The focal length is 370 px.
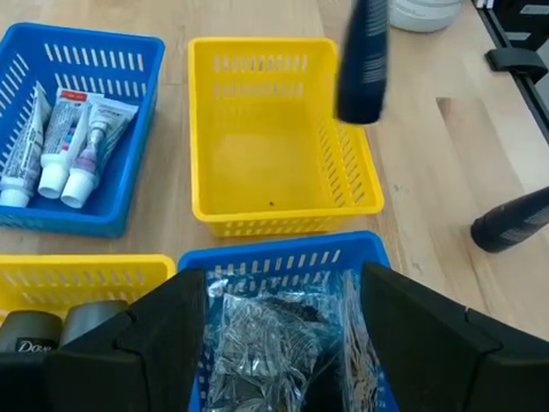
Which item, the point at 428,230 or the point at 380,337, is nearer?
the point at 380,337

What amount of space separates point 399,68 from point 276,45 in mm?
154

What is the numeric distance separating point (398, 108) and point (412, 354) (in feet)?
1.00

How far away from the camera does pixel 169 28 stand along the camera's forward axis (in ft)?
1.19

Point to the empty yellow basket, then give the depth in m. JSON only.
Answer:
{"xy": [271, 136], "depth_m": 0.310}

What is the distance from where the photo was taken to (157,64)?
252 millimetres

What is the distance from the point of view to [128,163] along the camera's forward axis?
21.3 centimetres

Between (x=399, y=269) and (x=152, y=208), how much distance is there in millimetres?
183

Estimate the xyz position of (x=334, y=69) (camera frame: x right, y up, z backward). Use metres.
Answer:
(0.044, 0.103, -0.283)

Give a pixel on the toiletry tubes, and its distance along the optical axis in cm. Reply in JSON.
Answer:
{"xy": [61, 131], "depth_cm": 26.2}

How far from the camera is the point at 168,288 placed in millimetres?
84

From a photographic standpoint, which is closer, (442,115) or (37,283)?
(37,283)

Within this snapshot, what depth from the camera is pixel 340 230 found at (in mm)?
280

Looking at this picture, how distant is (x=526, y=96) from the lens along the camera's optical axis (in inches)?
14.96

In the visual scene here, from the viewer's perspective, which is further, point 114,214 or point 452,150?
point 452,150

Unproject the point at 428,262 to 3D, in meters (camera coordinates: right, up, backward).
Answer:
(0.111, -0.041, -0.277)

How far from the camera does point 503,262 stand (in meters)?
0.28

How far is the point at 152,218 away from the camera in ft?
0.86

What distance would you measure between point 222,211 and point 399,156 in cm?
15.9
